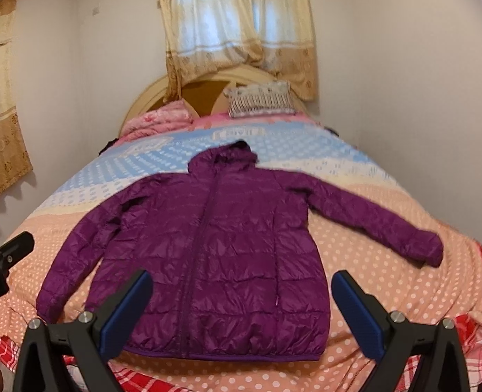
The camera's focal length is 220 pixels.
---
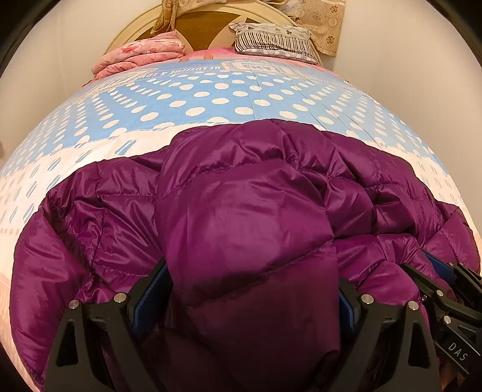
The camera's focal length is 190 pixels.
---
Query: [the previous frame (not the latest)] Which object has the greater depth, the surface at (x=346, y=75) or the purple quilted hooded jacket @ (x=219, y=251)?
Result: surface at (x=346, y=75)
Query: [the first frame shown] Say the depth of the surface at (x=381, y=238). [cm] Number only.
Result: 34.4
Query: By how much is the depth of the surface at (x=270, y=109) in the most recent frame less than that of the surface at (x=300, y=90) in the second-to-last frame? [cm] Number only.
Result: 152.0
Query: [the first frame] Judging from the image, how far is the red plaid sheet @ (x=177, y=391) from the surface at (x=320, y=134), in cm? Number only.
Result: 117.1
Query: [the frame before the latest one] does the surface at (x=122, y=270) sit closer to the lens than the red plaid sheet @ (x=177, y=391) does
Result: no
